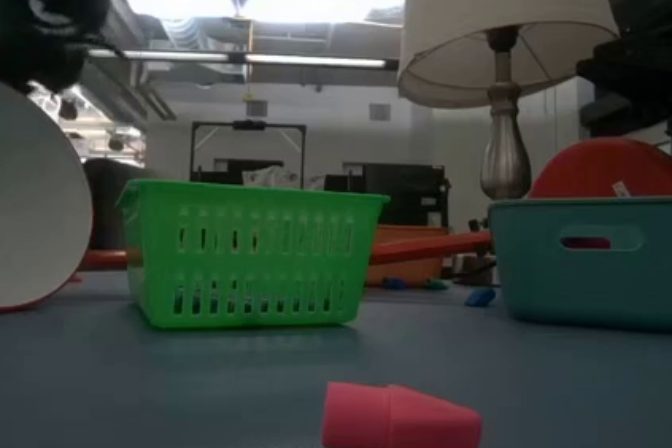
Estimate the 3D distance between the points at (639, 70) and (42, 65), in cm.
52.2
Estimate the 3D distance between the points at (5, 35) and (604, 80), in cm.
47.7
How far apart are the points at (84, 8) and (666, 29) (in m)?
0.513
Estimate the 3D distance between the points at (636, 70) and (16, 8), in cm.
52.9
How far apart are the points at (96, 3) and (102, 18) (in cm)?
1.7
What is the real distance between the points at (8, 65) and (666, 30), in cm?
52.7
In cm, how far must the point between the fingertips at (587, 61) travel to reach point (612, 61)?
2.3
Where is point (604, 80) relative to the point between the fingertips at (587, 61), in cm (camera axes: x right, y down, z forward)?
2.0, 1.2, 1.0
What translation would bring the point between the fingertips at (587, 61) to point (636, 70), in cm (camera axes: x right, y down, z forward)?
2.3, 1.3, -2.2
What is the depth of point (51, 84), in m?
0.551
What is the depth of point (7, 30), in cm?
41.5
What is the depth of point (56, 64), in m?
0.450
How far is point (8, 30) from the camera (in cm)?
41.6
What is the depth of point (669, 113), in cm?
44.0
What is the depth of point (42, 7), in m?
0.543
